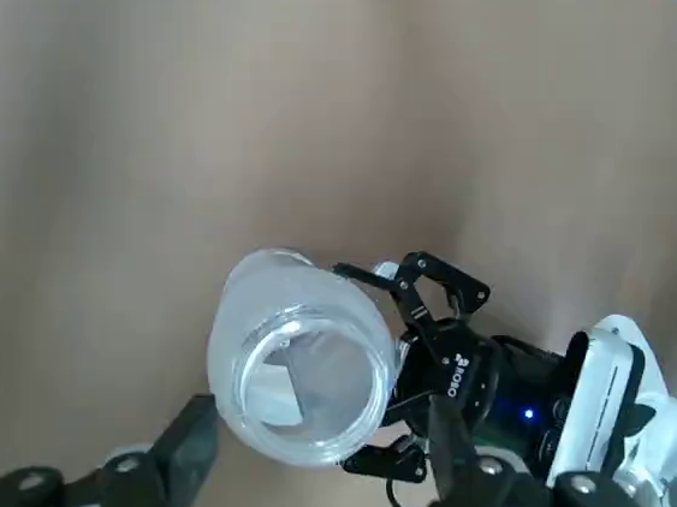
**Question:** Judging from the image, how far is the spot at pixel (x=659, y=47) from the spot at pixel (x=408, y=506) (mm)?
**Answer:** 530 mm

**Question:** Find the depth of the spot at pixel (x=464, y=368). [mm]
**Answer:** 325 mm

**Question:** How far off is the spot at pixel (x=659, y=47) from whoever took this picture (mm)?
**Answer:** 473 mm

